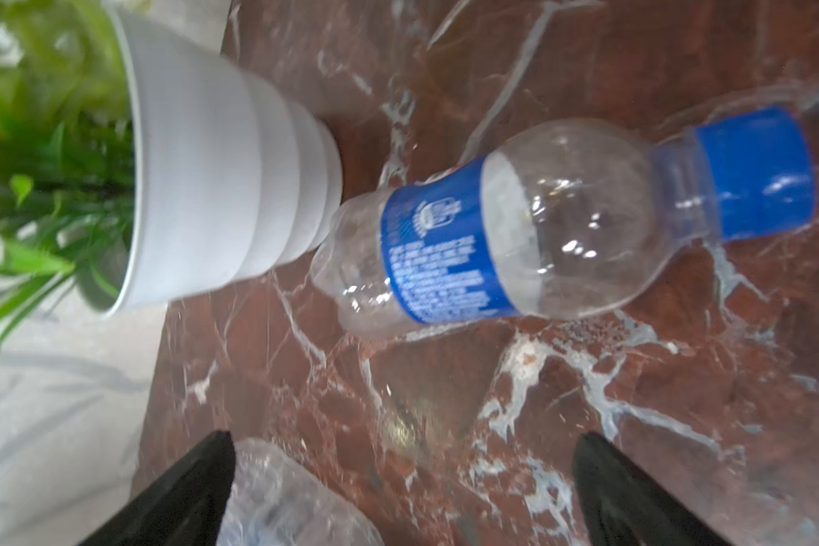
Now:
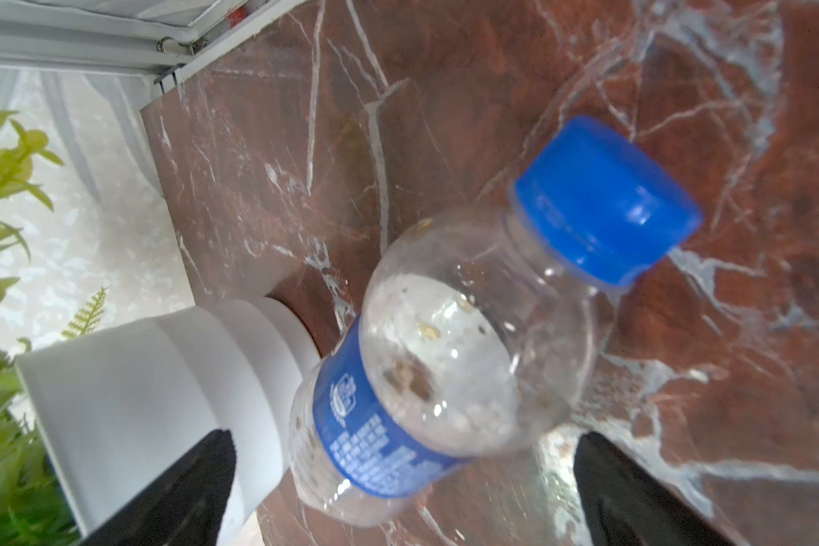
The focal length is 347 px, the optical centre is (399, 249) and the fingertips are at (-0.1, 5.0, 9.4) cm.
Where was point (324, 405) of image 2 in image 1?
[403, 215]
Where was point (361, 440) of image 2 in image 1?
[434, 253]
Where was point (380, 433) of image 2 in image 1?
[463, 252]
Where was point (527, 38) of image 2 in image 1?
[731, 36]
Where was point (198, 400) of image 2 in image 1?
[255, 164]
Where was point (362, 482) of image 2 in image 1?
[402, 288]
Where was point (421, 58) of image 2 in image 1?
out of view
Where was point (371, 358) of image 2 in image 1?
[495, 196]
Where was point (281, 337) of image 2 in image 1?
[325, 162]
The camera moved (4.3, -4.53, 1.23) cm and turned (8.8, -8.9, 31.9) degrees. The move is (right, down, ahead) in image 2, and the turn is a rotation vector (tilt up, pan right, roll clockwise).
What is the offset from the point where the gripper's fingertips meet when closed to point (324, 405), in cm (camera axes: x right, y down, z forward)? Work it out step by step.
In image 1: (403, 215)
Lens distortion: small, but non-square pixels can throw off triangulation
Estimated depth ≈ 11.6 cm
Right of the camera ≈ -2.5 cm
Down from the camera ≈ 4.9 cm
From the fingertips = (right, down, depth) − fingertips = (-2.5, 4.9, 11.6) − (-0.1, 5.0, 9.4) = (-2.4, -0.1, 2.2) cm
Between the fingers? no
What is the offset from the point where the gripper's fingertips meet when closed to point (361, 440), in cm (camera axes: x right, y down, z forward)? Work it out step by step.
In image 1: (434, 253)
Lens distortion: small
Without the rotation = (434, 253) rotated by (-8.8, 8.9, -31.9) degrees = (499, 270)
Shift in y = 270 − 440 = -170 px
Pixels from centre = 270 − 249 = 21 px
Depth = (focal length × move down − pixels from centre × move ahead) / shift = (347 × (-4.53) − 21 × 1.23) / (-170) = (-1571.91 − 25.83) / (-170) = -1597.74 / (-170) = 9.4 cm
Right of the camera ≈ -1.0 cm
Down from the camera ≈ 4.9 cm
From the fingertips = (right, down, depth) − fingertips = (-1.0, 4.9, 9.4) − (-0.1, 5.0, 9.4) = (-0.9, -0.1, 0.0) cm
Between the fingers? yes
